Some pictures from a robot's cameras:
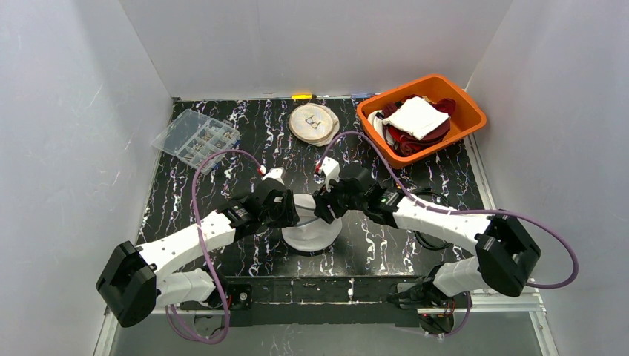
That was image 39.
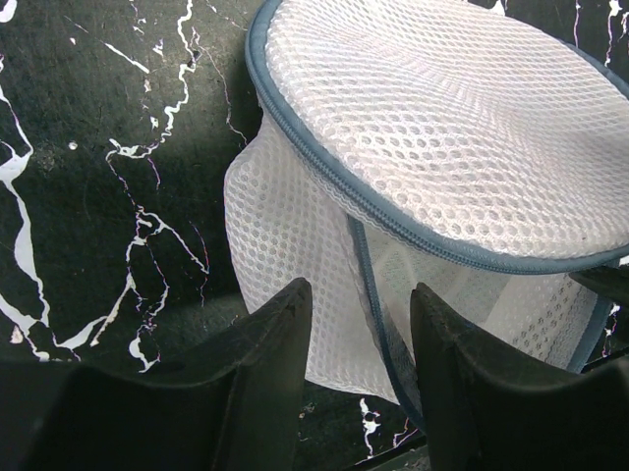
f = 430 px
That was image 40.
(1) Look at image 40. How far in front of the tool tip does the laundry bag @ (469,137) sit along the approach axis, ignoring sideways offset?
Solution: 1.7 cm.
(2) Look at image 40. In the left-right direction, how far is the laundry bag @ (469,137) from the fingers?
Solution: Right by 3.2 cm.
